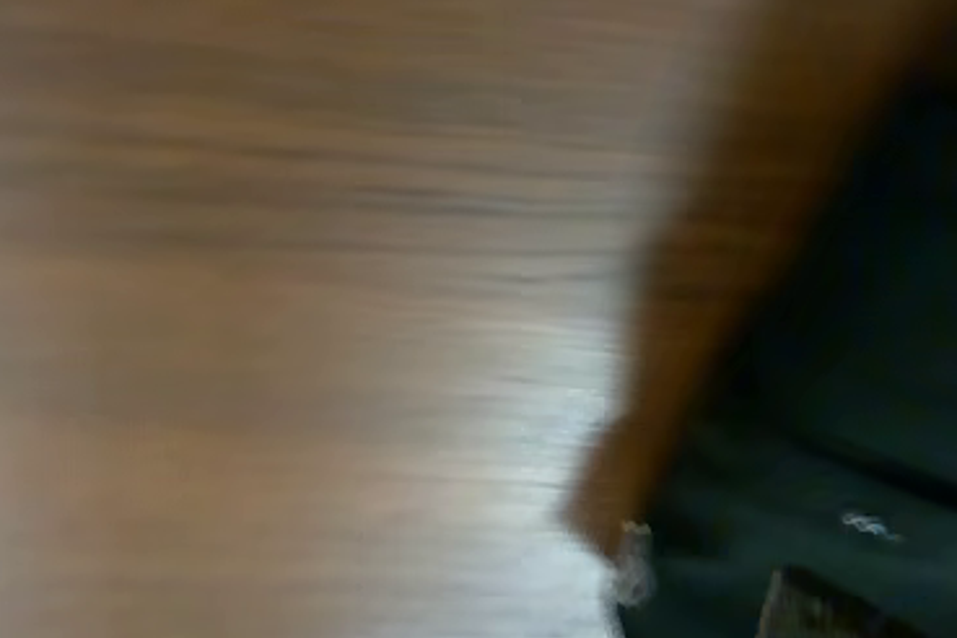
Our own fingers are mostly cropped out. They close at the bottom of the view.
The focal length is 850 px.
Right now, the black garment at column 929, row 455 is 6 inches from the gripper tips.
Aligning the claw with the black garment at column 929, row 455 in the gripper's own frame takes 5 inches right and 1 inch down.
